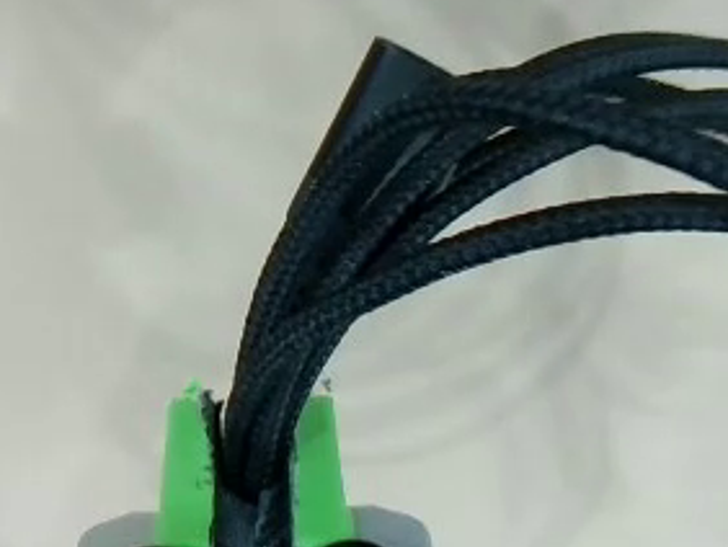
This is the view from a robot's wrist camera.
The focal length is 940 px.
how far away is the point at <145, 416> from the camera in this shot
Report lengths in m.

approximately 0.265 metres

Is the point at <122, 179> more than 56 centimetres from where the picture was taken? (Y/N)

N

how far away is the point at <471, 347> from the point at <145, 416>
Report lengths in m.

approximately 0.096 metres

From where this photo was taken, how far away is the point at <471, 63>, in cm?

approximately 23.5 centimetres

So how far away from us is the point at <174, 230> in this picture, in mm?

approximately 244 millimetres

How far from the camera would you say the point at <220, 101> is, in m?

approximately 0.232 metres

